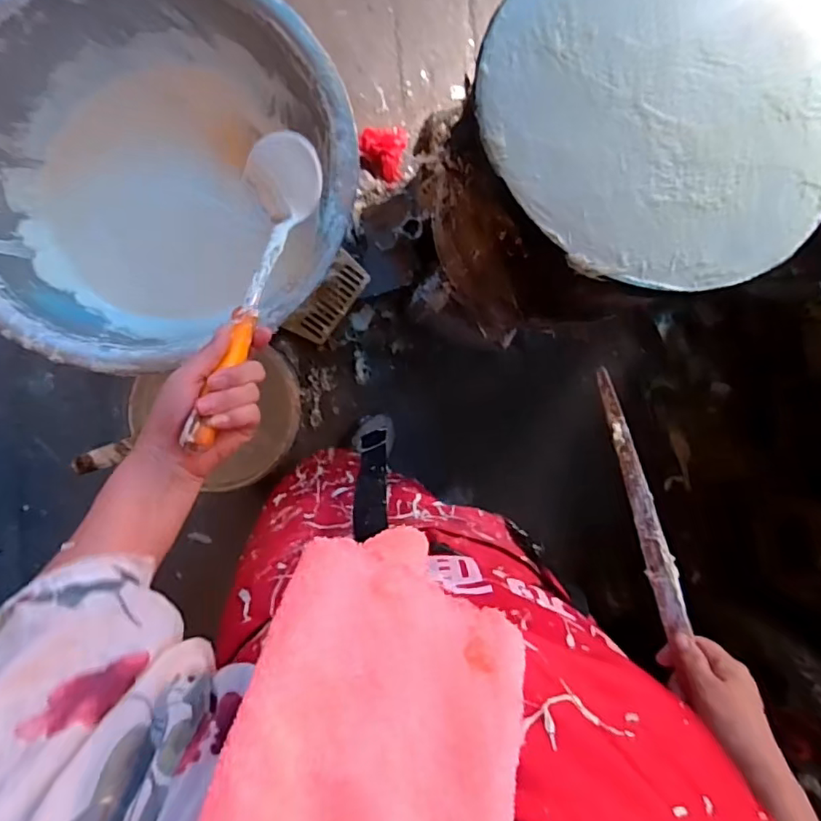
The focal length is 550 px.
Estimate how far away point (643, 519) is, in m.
0.64
